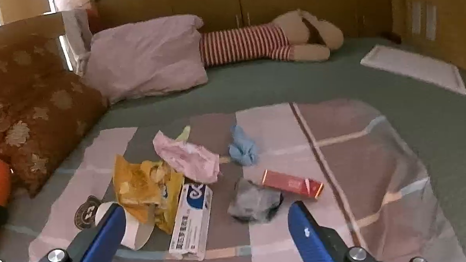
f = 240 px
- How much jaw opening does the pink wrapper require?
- 54mm
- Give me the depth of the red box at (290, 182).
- 331mm
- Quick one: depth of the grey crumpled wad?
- 327mm
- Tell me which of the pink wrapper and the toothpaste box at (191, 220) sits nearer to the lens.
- the toothpaste box
